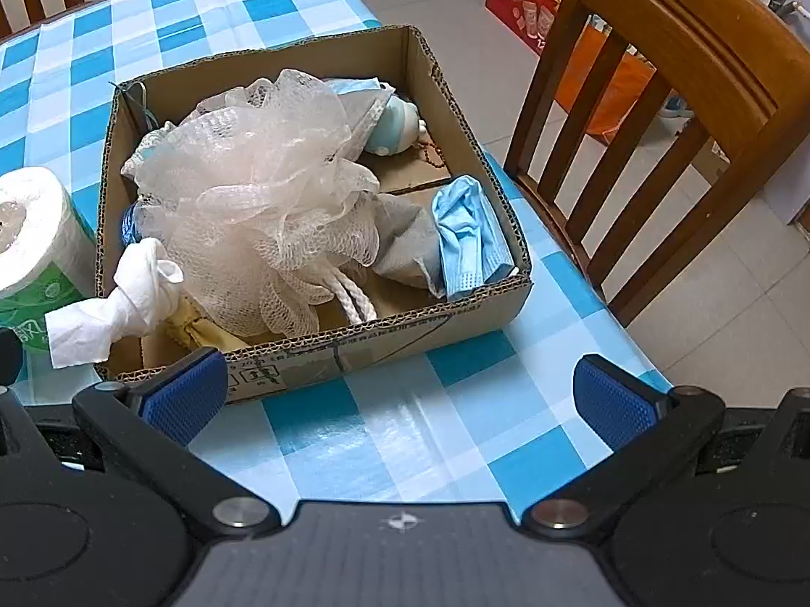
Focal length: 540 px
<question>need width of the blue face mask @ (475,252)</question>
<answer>Close to 0.038m.</answer>
